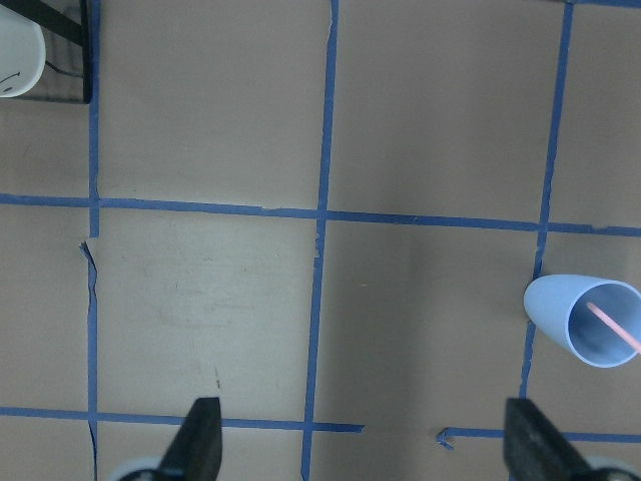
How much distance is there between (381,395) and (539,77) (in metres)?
0.384

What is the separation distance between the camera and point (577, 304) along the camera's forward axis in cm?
50.1

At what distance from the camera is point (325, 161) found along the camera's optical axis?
0.493m

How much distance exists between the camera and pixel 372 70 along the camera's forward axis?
483 millimetres

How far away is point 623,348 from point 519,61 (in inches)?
11.88

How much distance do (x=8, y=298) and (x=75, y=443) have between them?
179 millimetres

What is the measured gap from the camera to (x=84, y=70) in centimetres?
46.6

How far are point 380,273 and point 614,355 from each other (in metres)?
0.233

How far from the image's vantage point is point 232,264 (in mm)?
503

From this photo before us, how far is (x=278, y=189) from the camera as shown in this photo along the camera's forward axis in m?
0.495

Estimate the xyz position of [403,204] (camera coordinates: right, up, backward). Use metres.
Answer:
(0.086, 0.040, -0.500)

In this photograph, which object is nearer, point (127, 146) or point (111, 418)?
point (127, 146)

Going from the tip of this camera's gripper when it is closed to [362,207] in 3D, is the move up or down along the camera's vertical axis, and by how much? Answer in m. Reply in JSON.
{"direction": "up", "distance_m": 0.095}

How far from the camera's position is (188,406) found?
52.0 cm

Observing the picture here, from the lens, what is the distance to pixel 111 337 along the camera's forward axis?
0.509 metres

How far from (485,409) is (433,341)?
0.334 ft

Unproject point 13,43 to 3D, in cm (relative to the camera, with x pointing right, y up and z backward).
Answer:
(-27.2, 17.5, -40.6)

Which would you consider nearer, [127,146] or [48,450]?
[127,146]

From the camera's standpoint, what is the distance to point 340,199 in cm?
49.8

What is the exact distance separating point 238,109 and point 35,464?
0.459 metres

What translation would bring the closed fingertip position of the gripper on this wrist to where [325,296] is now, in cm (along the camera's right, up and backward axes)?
(-1.0, -0.1, -35.0)

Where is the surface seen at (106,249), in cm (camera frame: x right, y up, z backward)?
(-23.2, -0.7, -49.7)

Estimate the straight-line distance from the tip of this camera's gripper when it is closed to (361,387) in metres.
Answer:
0.379

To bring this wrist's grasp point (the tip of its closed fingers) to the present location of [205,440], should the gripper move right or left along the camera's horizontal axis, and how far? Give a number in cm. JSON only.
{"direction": "left", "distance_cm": 4.5}
